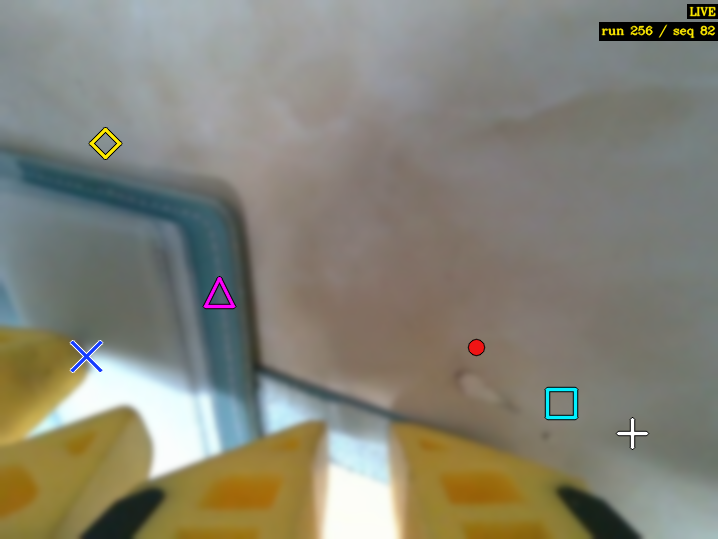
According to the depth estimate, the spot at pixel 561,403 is 7.2 cm from the camera.
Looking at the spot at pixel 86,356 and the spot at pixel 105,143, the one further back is the spot at pixel 86,356.
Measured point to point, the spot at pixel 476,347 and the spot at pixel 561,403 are 1.6 cm apart.
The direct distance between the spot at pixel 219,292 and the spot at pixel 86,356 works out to 5.8 cm.
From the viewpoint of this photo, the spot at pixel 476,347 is 7.4 cm away.
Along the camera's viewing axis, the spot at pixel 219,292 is 8.8 cm out.
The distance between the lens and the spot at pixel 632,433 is 6.9 cm.
